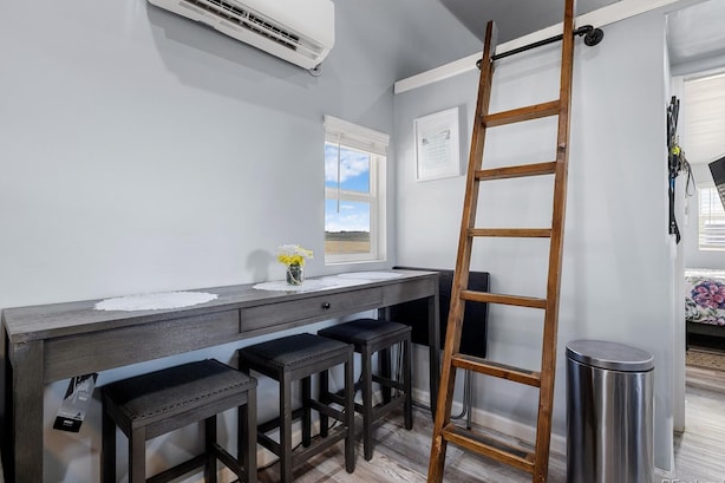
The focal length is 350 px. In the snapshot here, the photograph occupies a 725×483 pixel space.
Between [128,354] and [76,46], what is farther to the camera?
[76,46]

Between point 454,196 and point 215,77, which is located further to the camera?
point 454,196

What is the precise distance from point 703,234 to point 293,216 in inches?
256

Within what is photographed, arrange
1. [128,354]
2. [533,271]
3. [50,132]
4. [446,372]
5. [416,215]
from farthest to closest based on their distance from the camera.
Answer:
[416,215] → [533,271] → [446,372] → [50,132] → [128,354]

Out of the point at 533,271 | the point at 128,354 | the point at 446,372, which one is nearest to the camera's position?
the point at 128,354

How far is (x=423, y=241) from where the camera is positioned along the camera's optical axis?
2577mm

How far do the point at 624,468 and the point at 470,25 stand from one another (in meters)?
3.41

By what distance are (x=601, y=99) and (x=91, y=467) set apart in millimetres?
2807

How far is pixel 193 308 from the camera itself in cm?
114

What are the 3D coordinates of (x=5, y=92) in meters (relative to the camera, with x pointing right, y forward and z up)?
(-1.19, 1.17, 0.49)

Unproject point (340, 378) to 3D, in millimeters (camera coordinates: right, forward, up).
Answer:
(-143, 2297, -891)

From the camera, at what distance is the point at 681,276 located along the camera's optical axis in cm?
215

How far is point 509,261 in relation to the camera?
2158mm

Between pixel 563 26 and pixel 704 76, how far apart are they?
997mm

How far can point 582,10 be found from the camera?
9.71ft

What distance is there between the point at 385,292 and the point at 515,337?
2.87 feet

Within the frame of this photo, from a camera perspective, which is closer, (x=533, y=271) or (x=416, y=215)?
(x=533, y=271)

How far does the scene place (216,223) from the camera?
1.68 metres

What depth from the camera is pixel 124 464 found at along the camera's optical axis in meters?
1.39

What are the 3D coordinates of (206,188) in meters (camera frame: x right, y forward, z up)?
(-0.73, 1.65, 0.25)

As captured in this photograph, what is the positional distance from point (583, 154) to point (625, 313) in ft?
2.77

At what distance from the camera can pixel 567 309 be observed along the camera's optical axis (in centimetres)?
194

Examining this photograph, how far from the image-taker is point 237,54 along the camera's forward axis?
1.76 m
